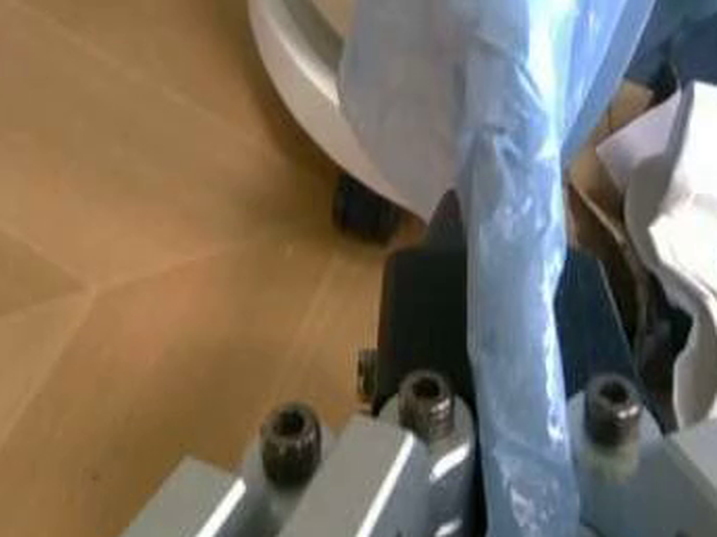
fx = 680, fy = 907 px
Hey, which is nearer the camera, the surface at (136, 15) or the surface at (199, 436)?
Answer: surface at (199, 436)
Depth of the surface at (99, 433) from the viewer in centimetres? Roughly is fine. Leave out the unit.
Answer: 46
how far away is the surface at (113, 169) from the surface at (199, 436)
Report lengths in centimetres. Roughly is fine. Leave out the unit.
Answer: 18
